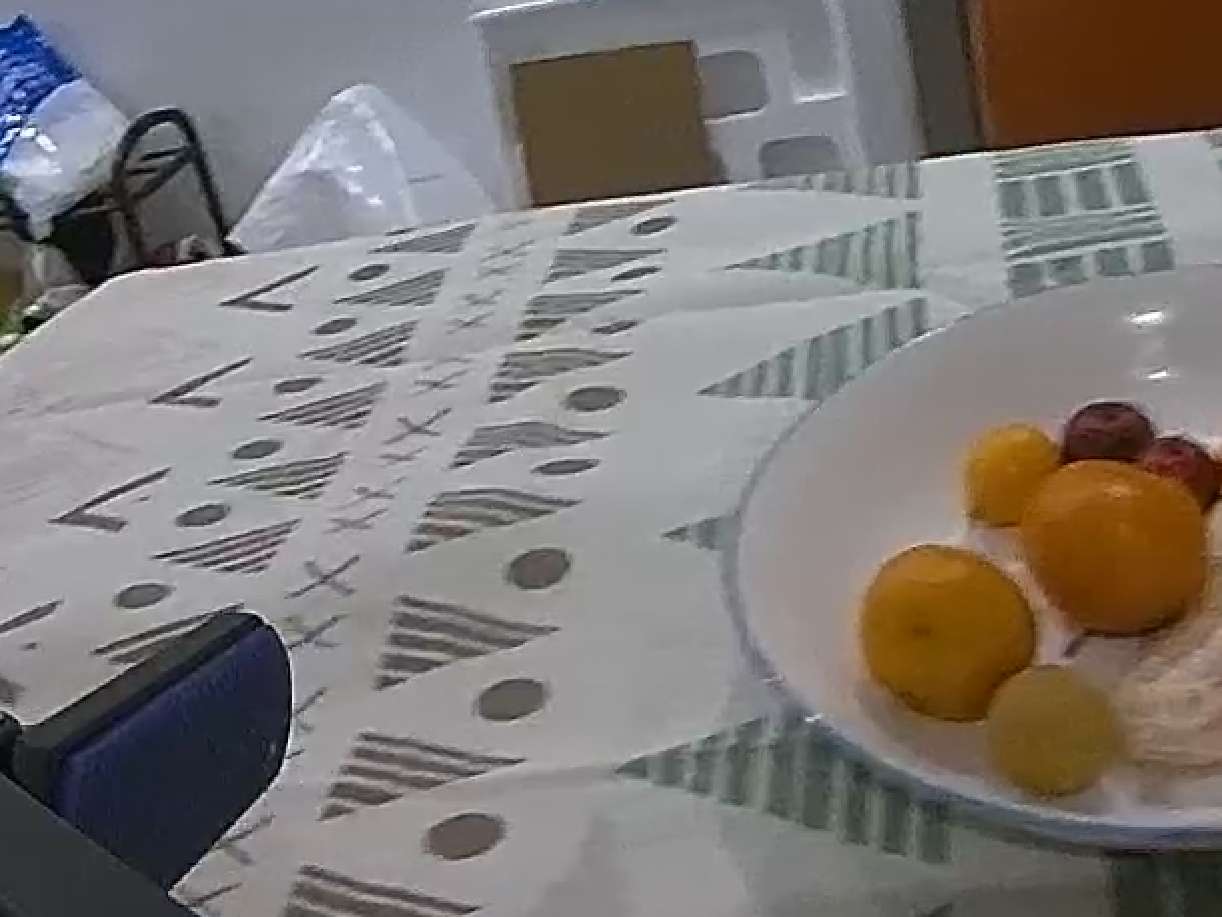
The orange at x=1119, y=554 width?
The orange at x=1119, y=554: about 41 millimeters.
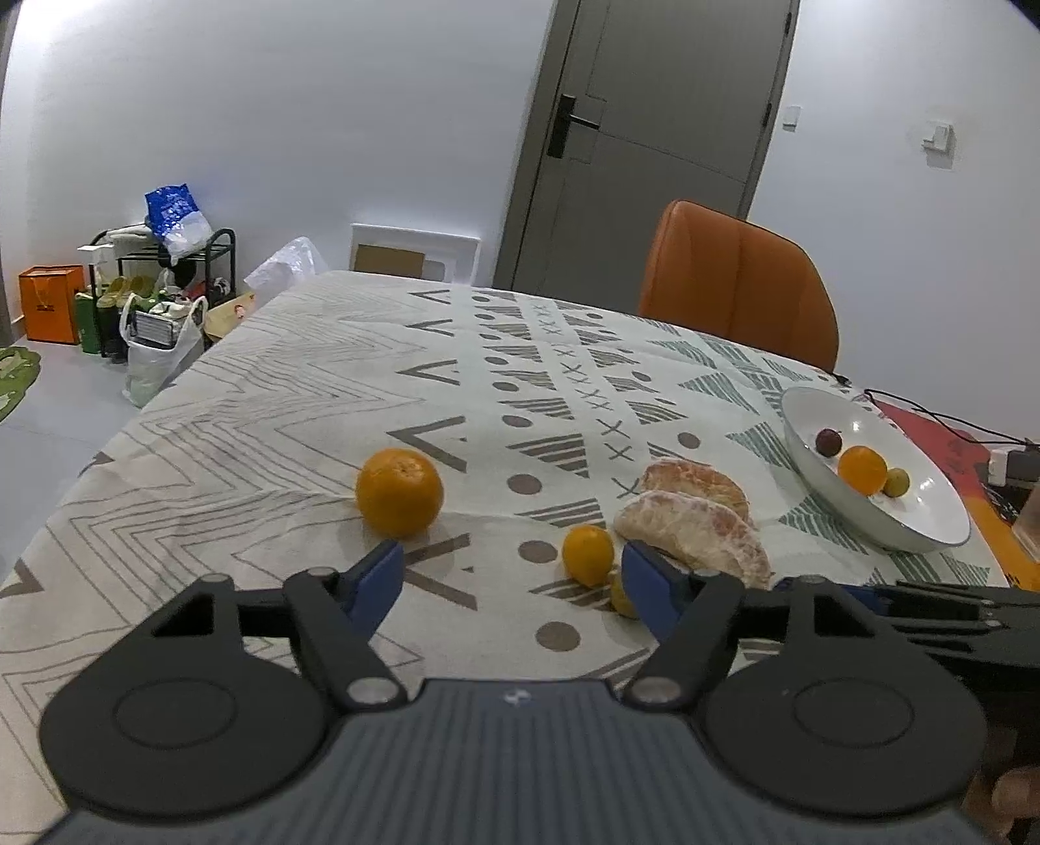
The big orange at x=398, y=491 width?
The big orange at x=398, y=491: about 37 millimeters.
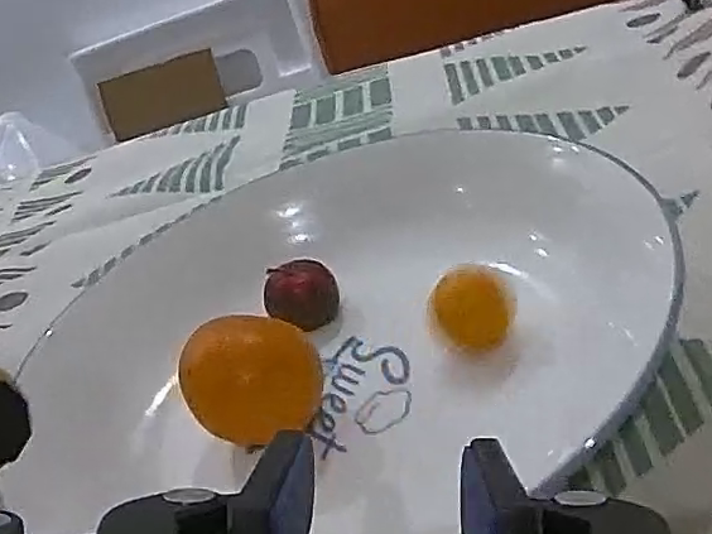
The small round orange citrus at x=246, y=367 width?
The small round orange citrus at x=246, y=367: about 43 millimeters.
